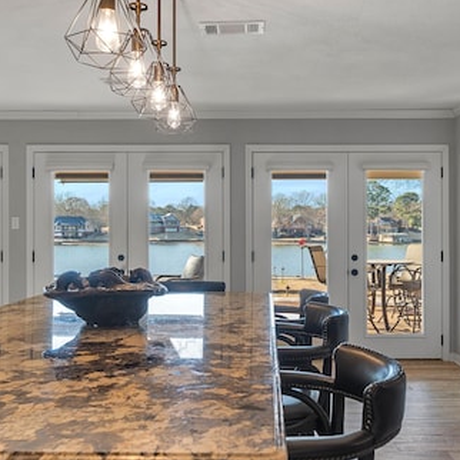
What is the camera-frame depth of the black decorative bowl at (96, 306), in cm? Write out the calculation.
Opposite edges: (44, 296), (163, 289)
Actual span parallel to the image plane ≈ 37.2 cm
Span in pixels = √((163 - 44)² + (296 - 289)²) = 119 px
Focal length ≈ 580 px
Depth = focal length × actual span / span in pixels = 580 × 37.2 / 119 = 181.3 cm
